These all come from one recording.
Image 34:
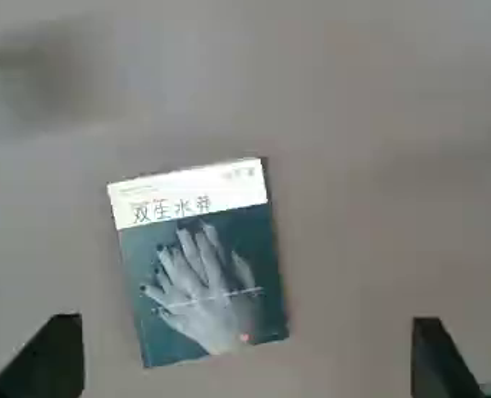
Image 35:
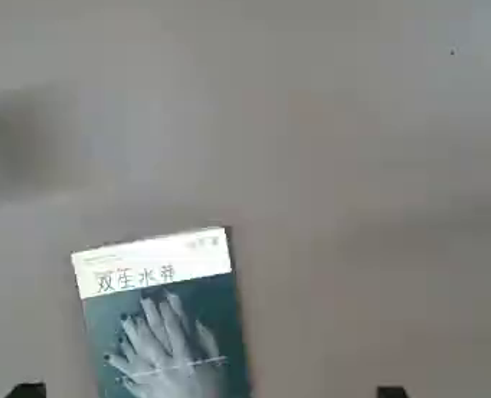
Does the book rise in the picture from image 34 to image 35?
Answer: no
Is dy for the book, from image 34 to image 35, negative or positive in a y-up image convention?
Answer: negative
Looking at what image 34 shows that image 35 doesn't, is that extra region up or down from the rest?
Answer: down
